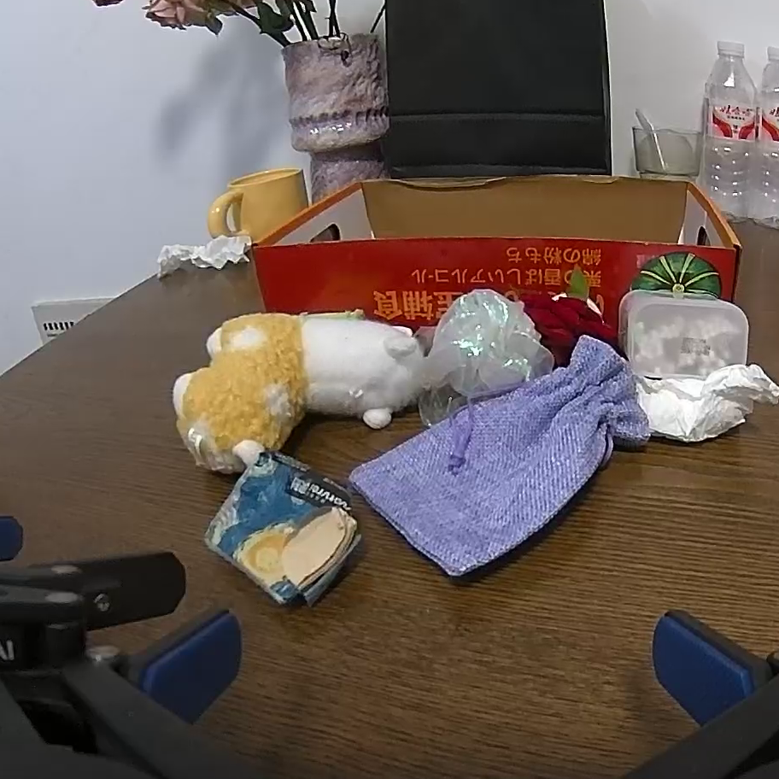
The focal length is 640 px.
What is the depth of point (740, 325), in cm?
29.3
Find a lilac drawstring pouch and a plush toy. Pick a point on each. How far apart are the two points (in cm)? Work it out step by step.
Lilac drawstring pouch: at (488, 475), depth ≈ 28.2 cm
Plush toy: at (274, 371), depth ≈ 30.3 cm
Difference across the image ≈ 11.5 cm
Depth difference = 30.3 − 28.2 = 2.1 cm
Total distance = √(difference across the image² + depth difference²) = √(11.5² + 2.1²) = 11.7 cm
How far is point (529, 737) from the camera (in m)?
0.184
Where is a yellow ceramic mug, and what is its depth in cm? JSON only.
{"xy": [260, 202], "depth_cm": 67.0}
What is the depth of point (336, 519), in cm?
24.2
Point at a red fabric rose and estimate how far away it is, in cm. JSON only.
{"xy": [564, 320], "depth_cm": 33.4}
